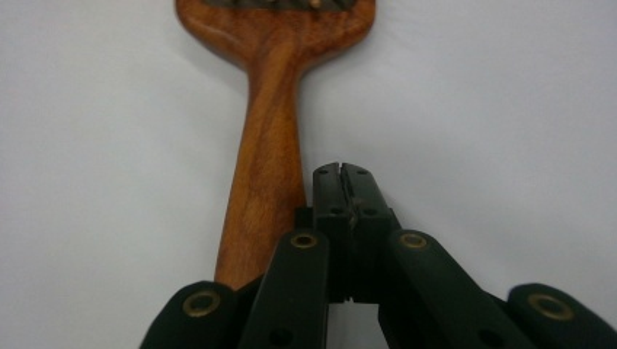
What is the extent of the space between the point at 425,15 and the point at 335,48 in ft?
0.208

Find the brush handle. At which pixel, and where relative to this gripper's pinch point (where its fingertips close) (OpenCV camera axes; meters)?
(265,166), offset (-0.021, -0.009, -0.022)

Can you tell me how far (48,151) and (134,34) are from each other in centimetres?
5.9

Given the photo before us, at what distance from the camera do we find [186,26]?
121 millimetres

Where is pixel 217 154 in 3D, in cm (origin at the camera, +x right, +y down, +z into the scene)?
(-3.4, -0.7, 12.0)

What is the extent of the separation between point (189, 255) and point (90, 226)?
0.036m

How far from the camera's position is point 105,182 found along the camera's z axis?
113mm

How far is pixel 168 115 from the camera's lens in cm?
12.4

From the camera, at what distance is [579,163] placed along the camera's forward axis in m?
0.129

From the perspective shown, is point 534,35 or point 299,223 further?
point 534,35

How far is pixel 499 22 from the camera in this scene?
15.2 cm

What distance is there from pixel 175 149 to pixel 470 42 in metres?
0.139

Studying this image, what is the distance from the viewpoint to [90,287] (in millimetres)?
102

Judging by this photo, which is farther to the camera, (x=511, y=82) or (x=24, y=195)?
(x=511, y=82)

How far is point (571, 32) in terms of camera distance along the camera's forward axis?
15.3cm

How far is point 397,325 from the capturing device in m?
0.067

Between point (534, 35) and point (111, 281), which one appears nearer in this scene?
point (111, 281)

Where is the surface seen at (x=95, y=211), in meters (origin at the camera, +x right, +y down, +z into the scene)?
(-0.074, 0.013, 0.109)
